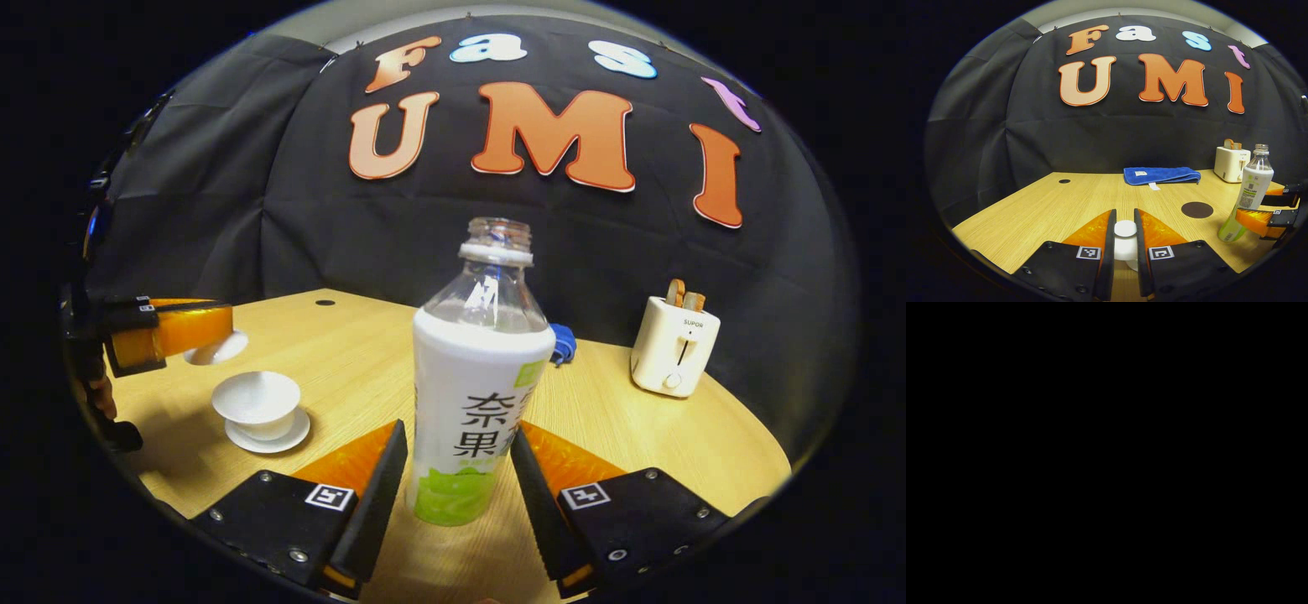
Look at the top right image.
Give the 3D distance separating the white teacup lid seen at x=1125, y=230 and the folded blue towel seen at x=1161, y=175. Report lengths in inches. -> Best guess: 18.9 in.
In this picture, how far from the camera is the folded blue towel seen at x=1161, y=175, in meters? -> 0.528 m from the camera.
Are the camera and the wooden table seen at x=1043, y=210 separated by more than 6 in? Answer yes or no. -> yes
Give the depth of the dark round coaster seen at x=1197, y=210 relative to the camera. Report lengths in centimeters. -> That's 27.2 cm.
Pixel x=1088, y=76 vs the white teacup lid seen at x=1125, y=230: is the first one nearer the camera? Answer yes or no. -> no
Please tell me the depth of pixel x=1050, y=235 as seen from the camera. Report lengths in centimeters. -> I'd estimate 21.5 cm.
